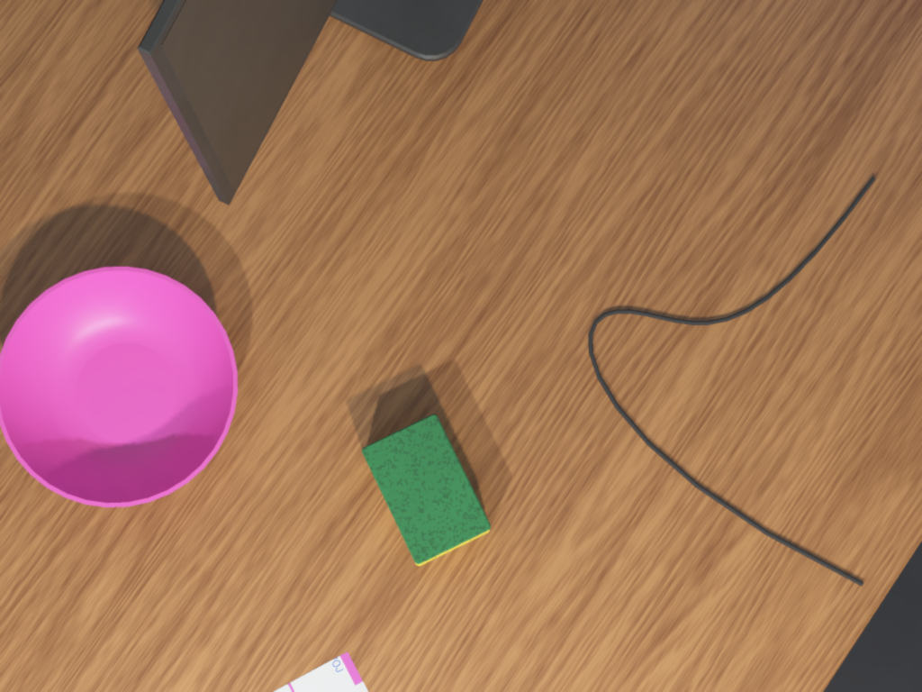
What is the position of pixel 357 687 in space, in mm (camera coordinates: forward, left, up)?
(1390, 75, -246)

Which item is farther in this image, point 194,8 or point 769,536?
point 769,536

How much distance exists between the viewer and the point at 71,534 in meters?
1.405

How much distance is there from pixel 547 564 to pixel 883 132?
1.355 feet

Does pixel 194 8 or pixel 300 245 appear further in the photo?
pixel 300 245

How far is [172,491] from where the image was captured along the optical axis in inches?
53.72

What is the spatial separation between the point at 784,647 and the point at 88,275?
0.571 meters

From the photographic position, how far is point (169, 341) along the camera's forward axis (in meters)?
1.420

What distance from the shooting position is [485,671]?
1392 millimetres

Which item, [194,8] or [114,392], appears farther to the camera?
[114,392]

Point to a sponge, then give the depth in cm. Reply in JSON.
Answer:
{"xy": [426, 489], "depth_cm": 137.3}

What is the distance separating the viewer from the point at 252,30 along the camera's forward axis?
1.176m

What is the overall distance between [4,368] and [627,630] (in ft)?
1.597

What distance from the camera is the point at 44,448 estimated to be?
4.564 feet

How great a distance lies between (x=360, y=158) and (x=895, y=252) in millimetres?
407

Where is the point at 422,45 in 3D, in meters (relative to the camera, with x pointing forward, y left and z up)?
(1.451, 0.029, 0.226)

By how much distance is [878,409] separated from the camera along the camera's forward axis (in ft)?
4.663

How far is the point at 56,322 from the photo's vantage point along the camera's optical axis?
1.404 m
